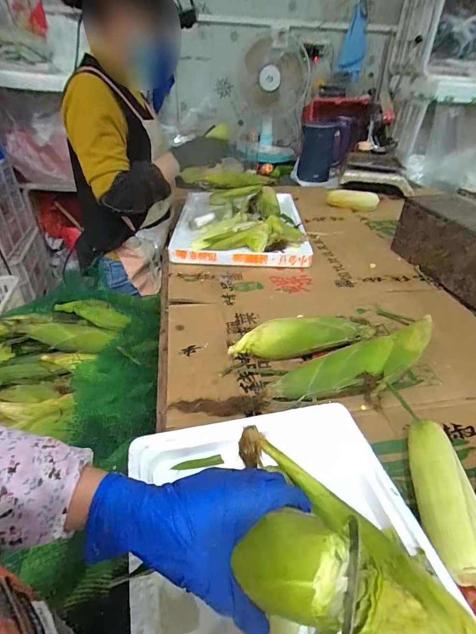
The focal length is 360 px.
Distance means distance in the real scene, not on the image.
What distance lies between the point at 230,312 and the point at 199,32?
145.5 cm

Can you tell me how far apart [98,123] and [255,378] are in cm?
65.7

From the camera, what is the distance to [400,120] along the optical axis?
79.33 inches

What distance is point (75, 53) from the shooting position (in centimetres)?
122.8

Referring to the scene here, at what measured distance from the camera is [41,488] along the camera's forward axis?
276 millimetres

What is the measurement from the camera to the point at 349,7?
2.037 m

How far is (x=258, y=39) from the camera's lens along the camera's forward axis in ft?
5.635

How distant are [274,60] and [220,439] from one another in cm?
204.8

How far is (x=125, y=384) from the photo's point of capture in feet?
2.473

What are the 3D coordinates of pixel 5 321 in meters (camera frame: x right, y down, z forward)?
(-0.532, 0.010, 0.825)

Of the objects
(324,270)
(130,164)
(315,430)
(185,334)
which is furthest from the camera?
(324,270)

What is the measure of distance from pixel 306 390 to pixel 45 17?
1.455 m

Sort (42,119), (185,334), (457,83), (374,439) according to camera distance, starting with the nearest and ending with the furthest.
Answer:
1. (374,439)
2. (185,334)
3. (42,119)
4. (457,83)

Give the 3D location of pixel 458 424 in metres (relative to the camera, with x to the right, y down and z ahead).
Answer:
(0.345, 0.169, 0.565)

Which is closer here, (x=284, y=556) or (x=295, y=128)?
(x=284, y=556)

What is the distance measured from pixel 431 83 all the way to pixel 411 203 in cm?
127.8

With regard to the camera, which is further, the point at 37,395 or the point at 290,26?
the point at 290,26

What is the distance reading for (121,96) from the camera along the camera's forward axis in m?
0.816

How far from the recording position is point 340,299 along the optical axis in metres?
0.854

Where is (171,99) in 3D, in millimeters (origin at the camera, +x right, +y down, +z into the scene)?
(-364, -1192, 1978)

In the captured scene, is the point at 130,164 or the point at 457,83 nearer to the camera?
the point at 130,164

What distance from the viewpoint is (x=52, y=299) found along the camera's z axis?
0.903 metres

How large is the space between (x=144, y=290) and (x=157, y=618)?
2.796 feet
